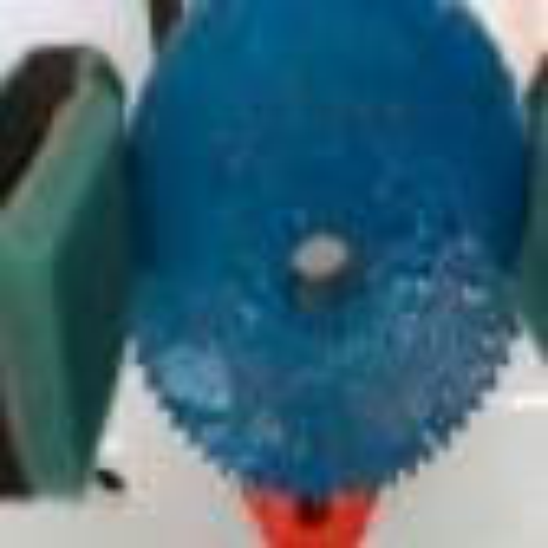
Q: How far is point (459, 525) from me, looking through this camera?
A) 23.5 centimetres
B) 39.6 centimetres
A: B
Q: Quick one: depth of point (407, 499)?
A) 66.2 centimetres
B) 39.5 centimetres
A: B
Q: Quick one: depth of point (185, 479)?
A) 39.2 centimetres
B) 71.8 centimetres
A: A
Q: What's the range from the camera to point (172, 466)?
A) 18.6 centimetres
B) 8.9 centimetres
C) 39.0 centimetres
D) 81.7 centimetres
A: C
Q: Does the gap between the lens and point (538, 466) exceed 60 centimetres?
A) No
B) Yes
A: A
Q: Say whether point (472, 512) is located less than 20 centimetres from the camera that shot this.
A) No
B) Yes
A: A
